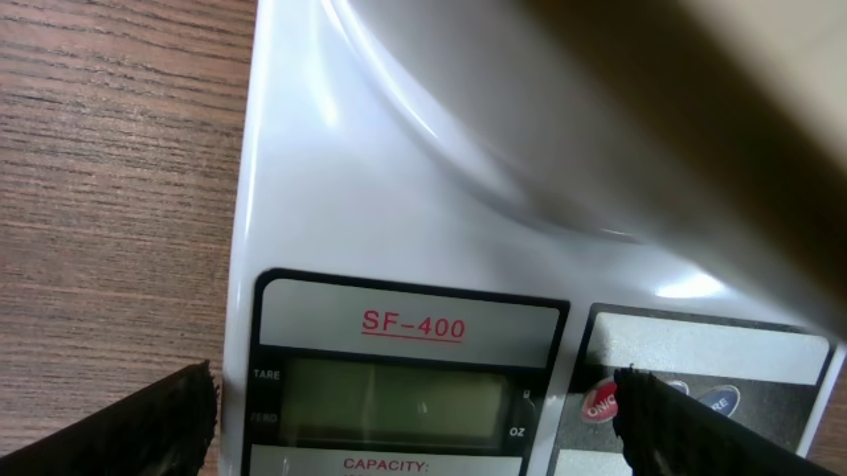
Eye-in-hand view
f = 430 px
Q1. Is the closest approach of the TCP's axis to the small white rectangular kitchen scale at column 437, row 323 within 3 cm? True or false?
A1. true

